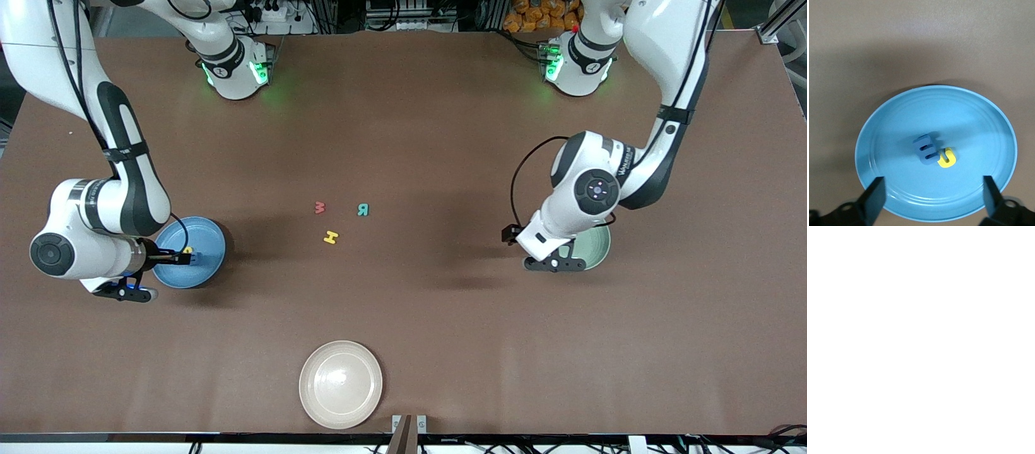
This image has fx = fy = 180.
<question>Tell me how the hand must move, in its own frame, to be at the blue letter at [926, 149]. Answer in cm. Reply in plain English.</question>
<answer>My fingers reach the blue letter at [926, 149] once I move 1.4 cm left, 0.9 cm up and 6.0 cm forward.</answer>
<question>How far is it from the fingertips to the yellow letter at [946, 158] (cm)? Reply in plain English.</question>
<answer>The yellow letter at [946, 158] is located 8.0 cm from the end effector's fingertips.</answer>
